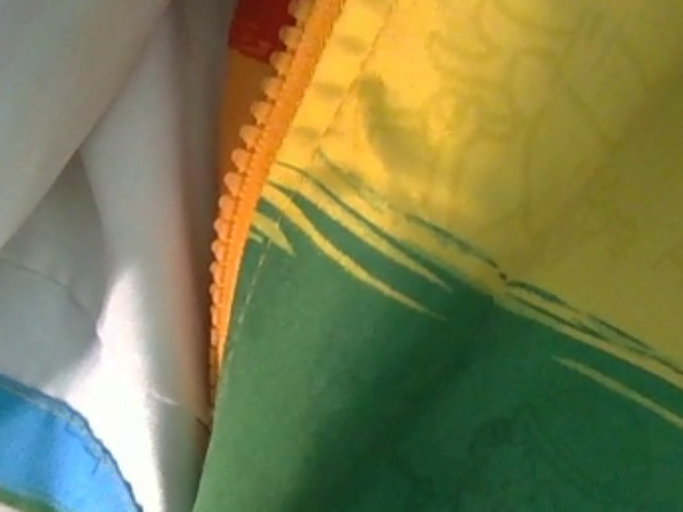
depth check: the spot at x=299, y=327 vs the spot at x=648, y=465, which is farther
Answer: the spot at x=648, y=465
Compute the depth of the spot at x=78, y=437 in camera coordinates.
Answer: 13.0cm
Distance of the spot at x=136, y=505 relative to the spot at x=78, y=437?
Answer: 1.8cm
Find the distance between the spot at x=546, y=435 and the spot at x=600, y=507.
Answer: 1.6cm
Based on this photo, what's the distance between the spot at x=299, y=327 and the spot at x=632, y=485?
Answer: 6.9cm
